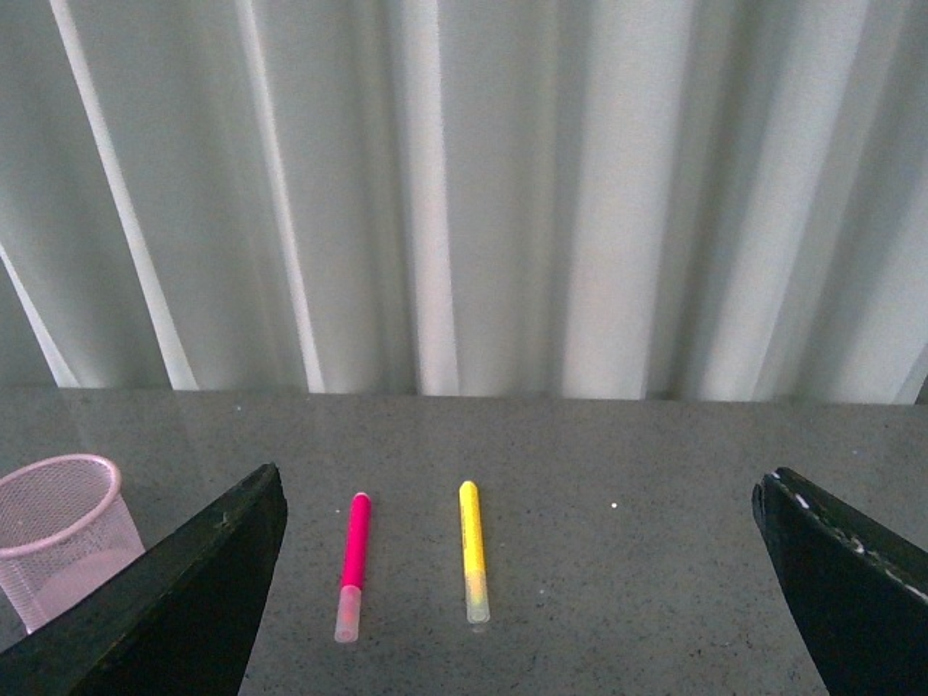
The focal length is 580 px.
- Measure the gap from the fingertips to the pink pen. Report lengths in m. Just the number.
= 0.398
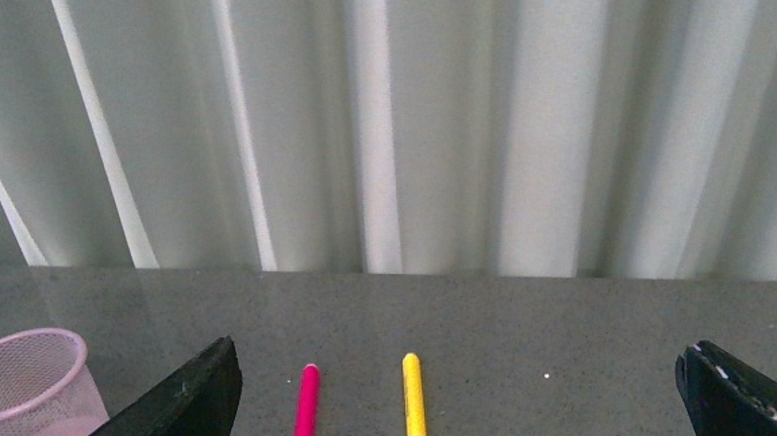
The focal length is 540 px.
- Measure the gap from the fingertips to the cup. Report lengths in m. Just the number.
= 0.343
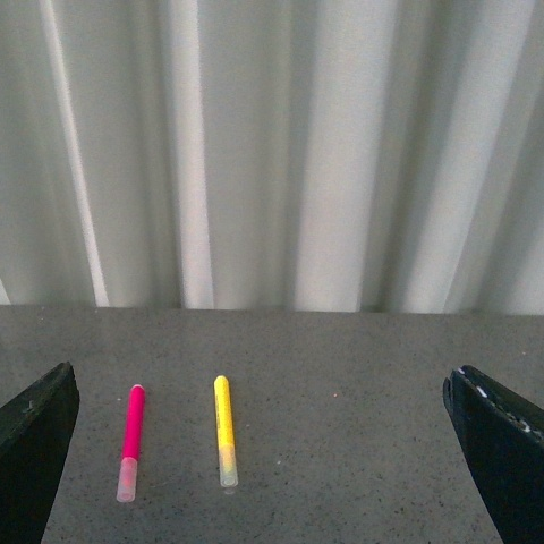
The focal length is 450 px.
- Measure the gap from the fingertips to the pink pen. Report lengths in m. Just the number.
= 0.378
